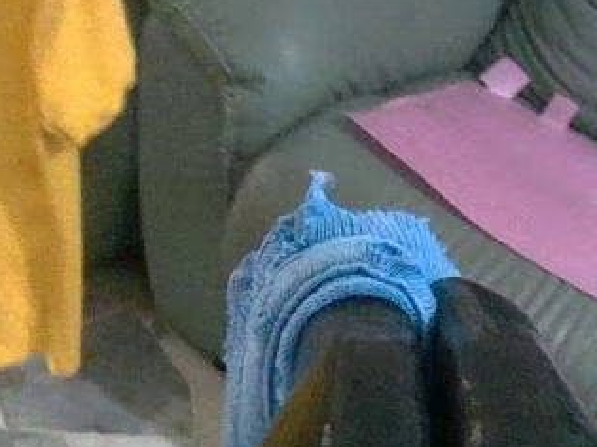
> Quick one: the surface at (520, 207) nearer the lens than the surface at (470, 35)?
yes
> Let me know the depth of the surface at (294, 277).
9.7cm
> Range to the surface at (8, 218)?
77.3cm
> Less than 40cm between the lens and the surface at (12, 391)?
no
